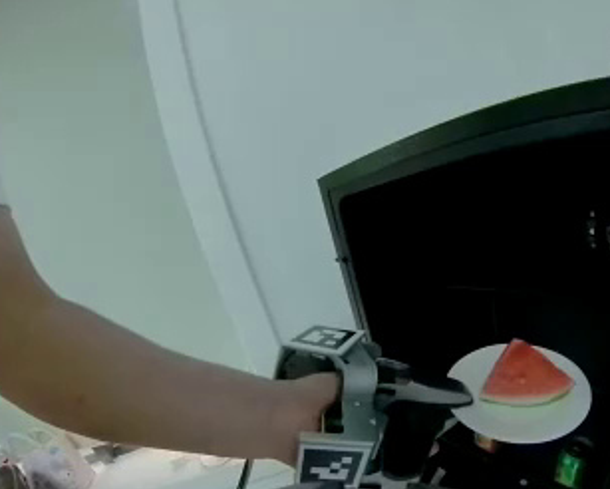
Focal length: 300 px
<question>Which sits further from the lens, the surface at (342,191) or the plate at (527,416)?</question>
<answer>surface at (342,191)</answer>
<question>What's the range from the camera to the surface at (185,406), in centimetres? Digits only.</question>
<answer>20.1</answer>
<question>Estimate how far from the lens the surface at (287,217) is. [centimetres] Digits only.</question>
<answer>82.8</answer>
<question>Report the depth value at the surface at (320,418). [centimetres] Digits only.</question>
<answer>21.2</answer>
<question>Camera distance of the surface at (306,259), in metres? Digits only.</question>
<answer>0.833</answer>
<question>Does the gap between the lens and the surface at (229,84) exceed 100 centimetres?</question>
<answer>No</answer>
